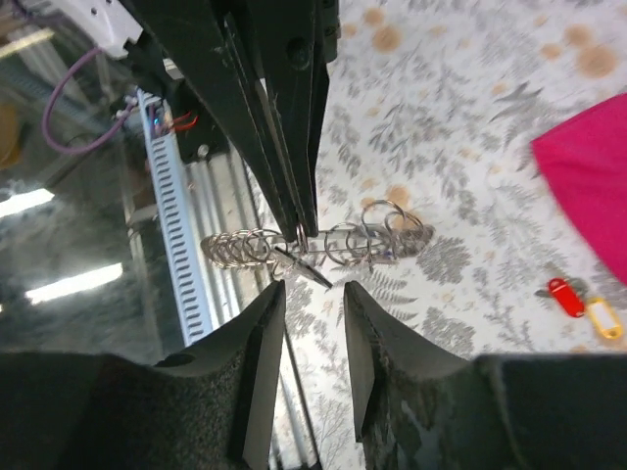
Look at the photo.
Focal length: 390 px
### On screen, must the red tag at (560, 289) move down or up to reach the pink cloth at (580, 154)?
up

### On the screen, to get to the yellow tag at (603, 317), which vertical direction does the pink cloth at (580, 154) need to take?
down

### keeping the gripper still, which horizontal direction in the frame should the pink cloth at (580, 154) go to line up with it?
left

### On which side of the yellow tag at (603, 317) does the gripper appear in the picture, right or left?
left

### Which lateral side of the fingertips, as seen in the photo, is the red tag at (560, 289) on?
right

